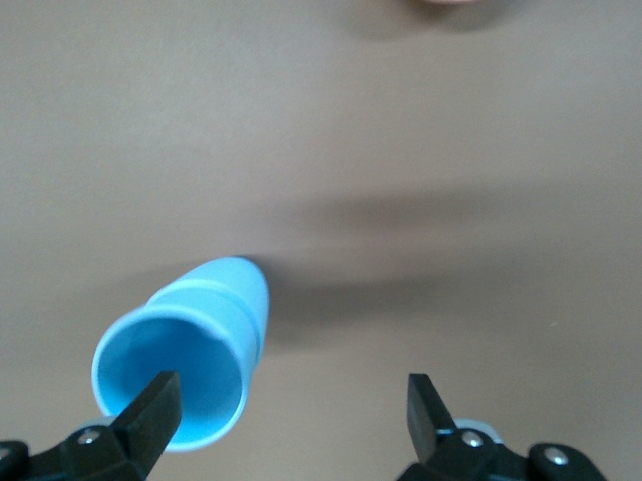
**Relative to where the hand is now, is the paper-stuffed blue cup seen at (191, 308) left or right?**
Left.

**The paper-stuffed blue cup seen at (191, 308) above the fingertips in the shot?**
Yep.

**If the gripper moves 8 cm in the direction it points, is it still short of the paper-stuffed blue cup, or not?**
Nope.

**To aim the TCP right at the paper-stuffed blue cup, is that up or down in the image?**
Up.

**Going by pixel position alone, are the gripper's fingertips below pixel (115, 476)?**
Nope.

